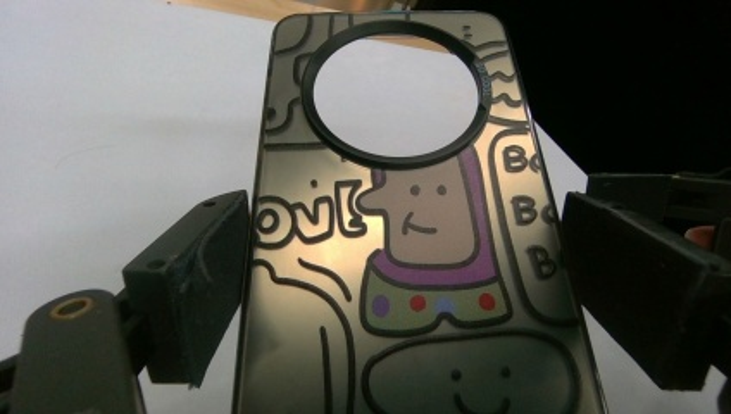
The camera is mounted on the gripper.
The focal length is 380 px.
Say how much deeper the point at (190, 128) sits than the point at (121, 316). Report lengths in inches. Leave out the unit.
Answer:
6.3
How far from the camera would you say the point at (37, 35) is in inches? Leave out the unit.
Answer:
8.6
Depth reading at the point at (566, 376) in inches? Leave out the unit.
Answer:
2.9
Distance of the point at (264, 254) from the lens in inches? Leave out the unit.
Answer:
3.4
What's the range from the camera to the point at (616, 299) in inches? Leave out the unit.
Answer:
3.2
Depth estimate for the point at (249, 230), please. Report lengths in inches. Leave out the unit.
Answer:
3.5
